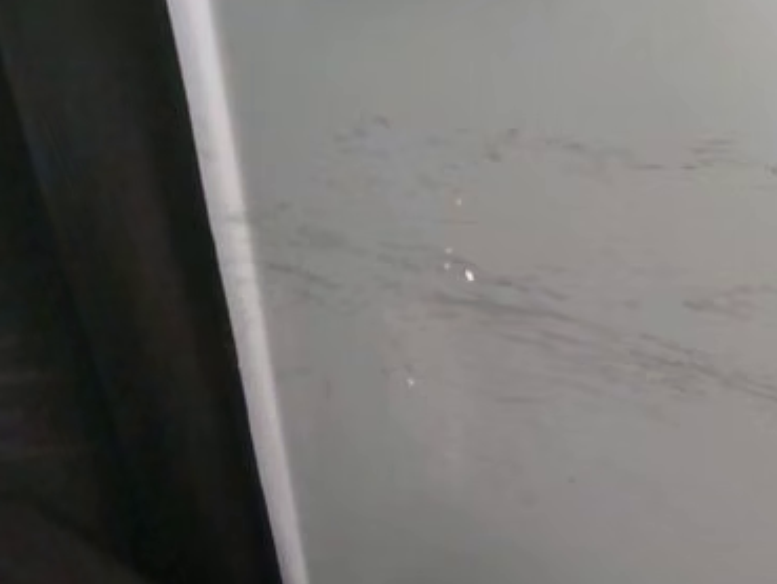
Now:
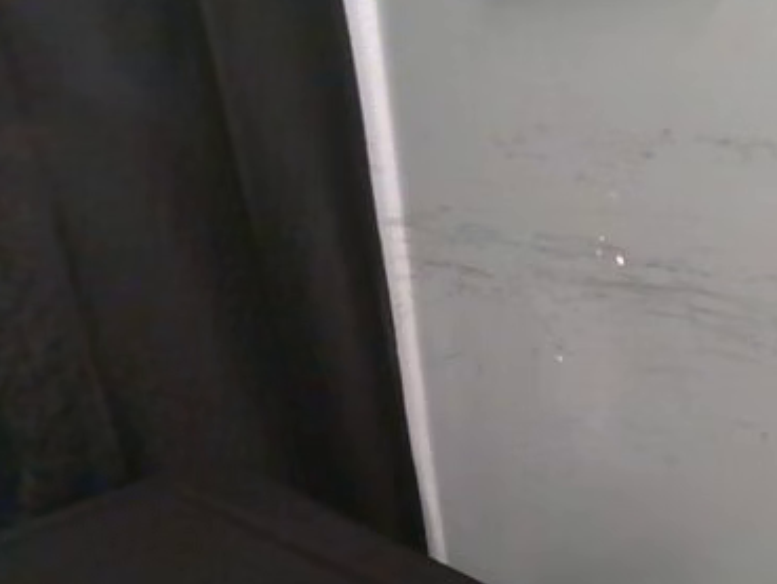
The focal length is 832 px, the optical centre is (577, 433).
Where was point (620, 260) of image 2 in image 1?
[469, 275]
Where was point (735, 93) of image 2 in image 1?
[585, 91]
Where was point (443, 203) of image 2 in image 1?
[282, 201]
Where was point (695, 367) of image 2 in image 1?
[552, 400]
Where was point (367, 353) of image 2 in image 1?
[203, 367]
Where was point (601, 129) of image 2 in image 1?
[443, 125]
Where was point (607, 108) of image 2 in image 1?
[449, 101]
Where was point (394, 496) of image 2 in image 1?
[242, 524]
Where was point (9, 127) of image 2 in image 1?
out of view
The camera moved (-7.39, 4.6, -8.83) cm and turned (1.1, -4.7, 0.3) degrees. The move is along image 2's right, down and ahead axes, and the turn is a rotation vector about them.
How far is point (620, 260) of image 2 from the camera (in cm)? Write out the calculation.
Same point in image 1: (469, 275)
Lens distortion: small
With the camera's turn undone = (469, 275) rotated by (-1.1, 4.7, -0.3) degrees = (537, 293)
Disparity in x = 537 - 620 = -83 px
Pixels from centre = 537 - 577 = -40 px
Depth = (focal length · move right - pixels from centre · move ahead) / disparity = (832 · (-7.39) - (-40) · (-8.83)) / (-83) = (-6148.48 - 353.2) / (-83) = -6501.68 / (-83) = 78.3 cm
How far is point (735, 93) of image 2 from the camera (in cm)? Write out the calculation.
Same point in image 1: (585, 91)
Lens distortion: small
With the camera's turn undone = (585, 91) rotated by (-1.1, 4.7, -0.3) degrees = (651, 108)
Disparity in x = 651 - 735 = -84 px
Pixels from centre = 651 - 577 = 74 px
Depth = (focal length · move right - pixels from centre · move ahead) / disparity = (832 · (-7.39) - 74 · (-8.83)) / (-84) = (-6148.48 - (-653.42)) / (-84) = -5495.06 / (-84) = 65.4 cm
